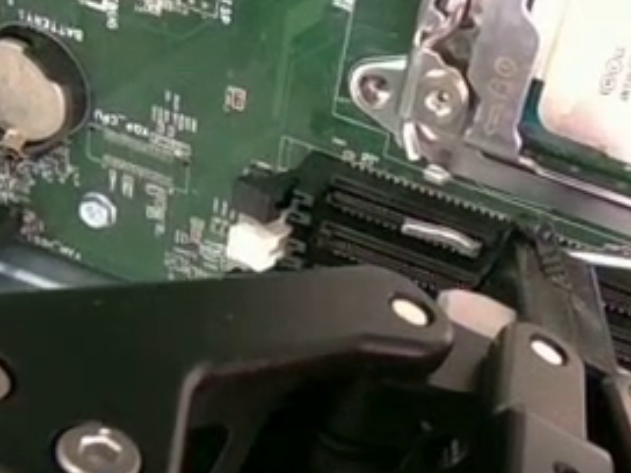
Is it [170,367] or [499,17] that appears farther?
[499,17]

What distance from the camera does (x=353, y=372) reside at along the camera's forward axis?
0.105m

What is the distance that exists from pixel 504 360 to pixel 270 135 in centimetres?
8.3

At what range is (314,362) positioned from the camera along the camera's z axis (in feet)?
0.326

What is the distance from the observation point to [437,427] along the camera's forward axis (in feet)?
0.366

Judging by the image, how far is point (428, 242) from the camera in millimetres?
174

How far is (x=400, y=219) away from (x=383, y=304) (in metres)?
0.063

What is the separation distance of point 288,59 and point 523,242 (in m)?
0.054

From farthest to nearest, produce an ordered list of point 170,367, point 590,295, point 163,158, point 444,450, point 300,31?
point 163,158 > point 300,31 > point 590,295 > point 444,450 > point 170,367

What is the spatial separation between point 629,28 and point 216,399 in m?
0.087

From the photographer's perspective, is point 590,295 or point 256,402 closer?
point 256,402

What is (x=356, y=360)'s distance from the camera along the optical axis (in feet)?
0.338

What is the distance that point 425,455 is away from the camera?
0.369 feet

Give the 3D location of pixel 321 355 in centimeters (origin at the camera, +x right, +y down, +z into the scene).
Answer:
(0.1, 1.3, 10.0)

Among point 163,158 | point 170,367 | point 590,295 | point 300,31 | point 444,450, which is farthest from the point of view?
point 163,158

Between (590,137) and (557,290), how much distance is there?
0.089 ft

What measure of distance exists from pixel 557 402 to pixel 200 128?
102 mm

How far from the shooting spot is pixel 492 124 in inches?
6.06

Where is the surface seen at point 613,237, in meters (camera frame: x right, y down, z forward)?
(0.054, 0.000, 0.162)

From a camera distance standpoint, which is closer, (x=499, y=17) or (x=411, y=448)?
(x=411, y=448)

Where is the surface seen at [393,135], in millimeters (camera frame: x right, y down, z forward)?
(14, -18, 170)

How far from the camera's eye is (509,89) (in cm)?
15.0

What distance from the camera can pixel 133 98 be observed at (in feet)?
0.619
